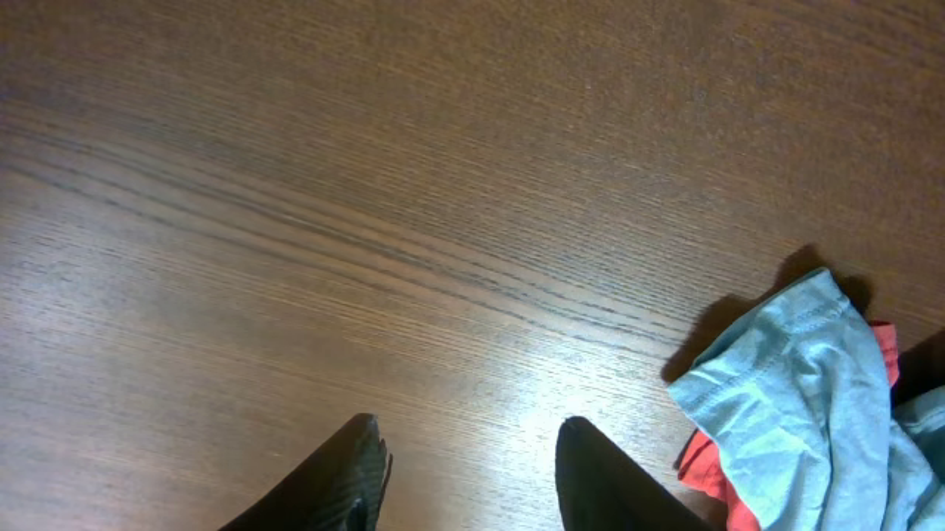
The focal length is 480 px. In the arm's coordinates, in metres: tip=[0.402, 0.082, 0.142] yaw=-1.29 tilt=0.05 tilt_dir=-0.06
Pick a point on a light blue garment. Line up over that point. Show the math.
Light blue garment: pixel (783, 391)
Spot straight below the gripper: (464, 221)
Offset right in the image ~ 0.160 m
Offset up in the image ~ -0.080 m
Image right, in the arm's axes = (cos(yaw), sin(yaw)) = (cos(-1.29), sin(-1.29)) = (0.277, -0.961)
Image up, in the arm's axes = (-sin(yaw), cos(yaw)) = (0.961, 0.277)
Move = offset right * image right + offset up * image up = 0.160 * (0.277, -0.961) + (-0.080) * (0.961, 0.277) = (-0.033, -0.176) m
New position = tip + move = (0.402, 0.082) + (-0.033, -0.176) = (0.369, -0.094) m
Length of the move = sqrt((-0.033)**2 + (-0.176)**2) = 0.179 m
Lined up before the move (within 0.02 m)? 0.179 >= 0.02, so no
